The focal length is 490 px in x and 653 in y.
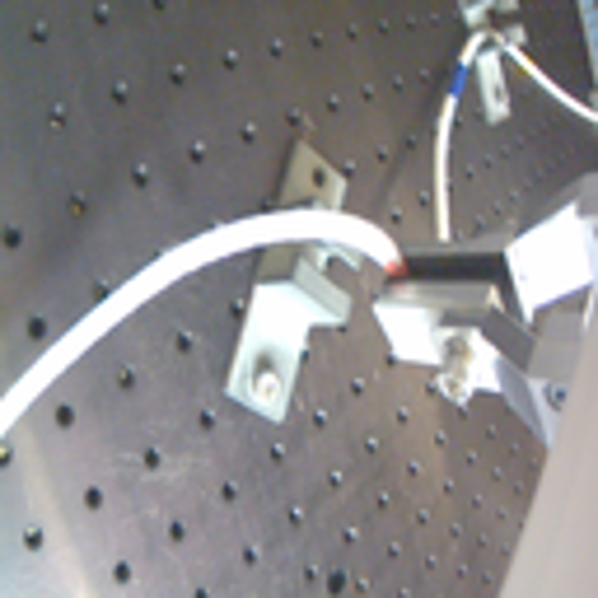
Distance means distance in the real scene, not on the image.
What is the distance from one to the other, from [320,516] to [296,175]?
0.12 metres

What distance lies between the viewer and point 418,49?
26.4cm

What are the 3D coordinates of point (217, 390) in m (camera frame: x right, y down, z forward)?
(-0.030, 0.027, 0.188)

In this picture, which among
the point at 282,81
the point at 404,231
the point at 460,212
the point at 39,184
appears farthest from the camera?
the point at 460,212

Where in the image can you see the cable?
(189, 254)

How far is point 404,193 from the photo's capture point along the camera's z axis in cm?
25.2

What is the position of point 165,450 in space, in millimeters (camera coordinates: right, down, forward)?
(-48, 43, 176)

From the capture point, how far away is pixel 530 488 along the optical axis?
32.8 cm

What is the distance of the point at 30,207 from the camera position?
5.87 inches

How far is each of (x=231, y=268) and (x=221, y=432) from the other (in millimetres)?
49

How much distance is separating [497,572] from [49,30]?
0.35 metres

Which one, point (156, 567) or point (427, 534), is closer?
point (156, 567)

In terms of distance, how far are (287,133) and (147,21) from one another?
0.231ft

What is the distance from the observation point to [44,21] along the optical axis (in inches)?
5.95

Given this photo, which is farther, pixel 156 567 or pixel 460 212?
pixel 460 212

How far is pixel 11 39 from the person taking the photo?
0.14 meters

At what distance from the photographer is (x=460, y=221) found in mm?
280

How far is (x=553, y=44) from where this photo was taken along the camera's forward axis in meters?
0.38
